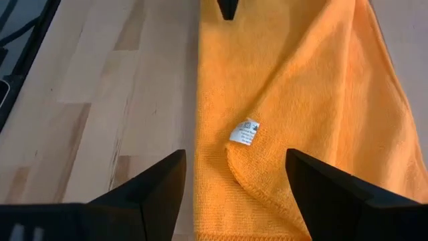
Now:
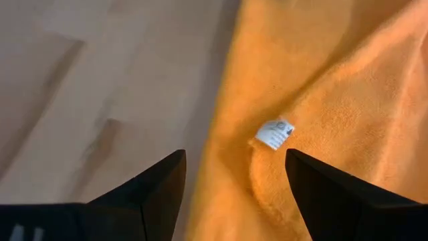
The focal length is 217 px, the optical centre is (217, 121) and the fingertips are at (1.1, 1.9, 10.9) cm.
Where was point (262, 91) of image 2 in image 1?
[229, 102]
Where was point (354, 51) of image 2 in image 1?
[296, 49]
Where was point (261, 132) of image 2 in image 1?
[232, 135]
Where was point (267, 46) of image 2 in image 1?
[226, 64]
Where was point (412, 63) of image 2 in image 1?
[347, 44]
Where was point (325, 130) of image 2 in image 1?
[286, 118]
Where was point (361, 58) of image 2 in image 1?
[304, 52]
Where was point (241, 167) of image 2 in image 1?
[225, 166]
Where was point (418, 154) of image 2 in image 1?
[369, 114]
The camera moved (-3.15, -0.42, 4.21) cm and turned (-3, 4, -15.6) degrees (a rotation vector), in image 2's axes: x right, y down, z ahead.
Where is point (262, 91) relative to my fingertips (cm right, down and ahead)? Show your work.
Match in image 1: (229, 102)
Lens distortion: small
With the camera's turn undone = (229, 102) rotated by (3, -4, 15.6) degrees = (220, 93)
Shift in x = 220 − 262 = -42 px
Pixels from centre = 220 − 217 = 3 px
Depth = (focal length × move right − pixels from centre × move ahead) ÷ shift = (217 × (-3.15) − 3 × 4.21) ÷ (-42) = (-683.55 − 12.63) ÷ (-42) = -696.18 ÷ (-42) = 16.6 cm
Right of the camera = (x − centre x) × depth ÷ focal length = (262 − 217) × 16.6 ÷ 217 = 3.4 cm
Down from the camera = (y − centre y) × depth ÷ focal length = (91 − 121) × 16.6 ÷ 217 = -2.3 cm
Offset = (right, down, depth) − fingertips = (3.4, -2.3, 16.6) − (1.1, 1.9, 10.9) = (2.3, -4.2, 5.7) cm
Between the fingers? no
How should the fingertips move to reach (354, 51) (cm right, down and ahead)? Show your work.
Match in image 1: (296, 49)
Lens distortion: small
With the camera's turn undone = (296, 49) rotated by (3, -4, 15.6) degrees = (298, 60)
Shift in x = 298 − 354 = -56 px
Pixels from centre = 298 − 217 = 81 px
Depth = (focal length × move right − pixels from centre × move ahead) ÷ shift = (217 × (-3.15) − 81 × 4.21) ÷ (-56) = (-683.55 − 341.01) ÷ (-56) = -1024.56 ÷ (-56) = 18.3 cm
Right of the camera = (x − centre x) × depth ÷ focal length = (354 − 217) × 18.3 ÷ 217 = 11.6 cm
Down from the camera = (y − centre y) × depth ÷ focal length = (51 − 121) × 18.3 ÷ 217 = -5.9 cm
Offset = (right, down, depth) − fingertips = (11.6, -5.9, 18.3) − (1.1, 1.9, 10.9) = (10.5, -7.8, 7.4) cm
Between the fingers? no
